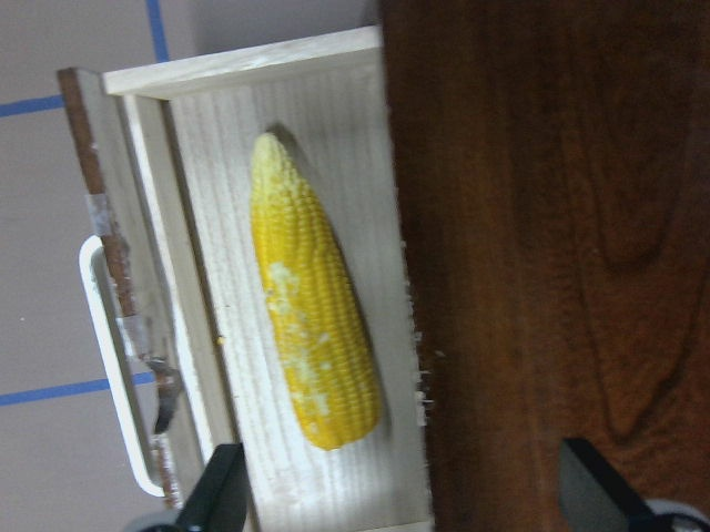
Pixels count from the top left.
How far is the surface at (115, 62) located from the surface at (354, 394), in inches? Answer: 12.4 in.
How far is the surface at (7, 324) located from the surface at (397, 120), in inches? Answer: 15.7 in.
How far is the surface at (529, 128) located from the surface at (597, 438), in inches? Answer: 6.1 in.
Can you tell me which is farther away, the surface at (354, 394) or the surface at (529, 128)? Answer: The surface at (354, 394).
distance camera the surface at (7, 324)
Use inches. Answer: 17.3 in.
